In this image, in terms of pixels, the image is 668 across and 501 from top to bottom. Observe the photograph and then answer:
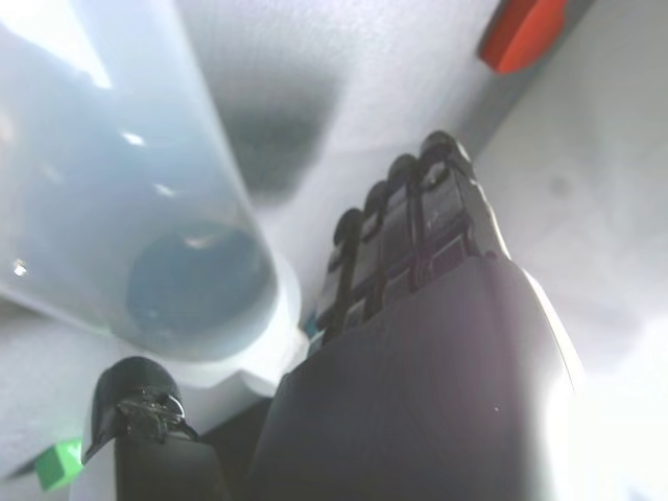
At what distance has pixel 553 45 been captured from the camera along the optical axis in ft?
0.823

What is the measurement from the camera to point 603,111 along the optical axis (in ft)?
0.813

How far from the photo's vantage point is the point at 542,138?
0.277 meters

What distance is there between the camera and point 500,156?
11.97 inches

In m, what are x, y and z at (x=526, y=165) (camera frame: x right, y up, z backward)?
(0.148, 0.081, -0.290)

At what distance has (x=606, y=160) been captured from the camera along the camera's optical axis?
0.252m

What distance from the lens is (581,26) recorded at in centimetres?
24.6

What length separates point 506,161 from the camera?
0.301 metres

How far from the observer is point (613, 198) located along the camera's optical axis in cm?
25.5

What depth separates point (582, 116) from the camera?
257mm
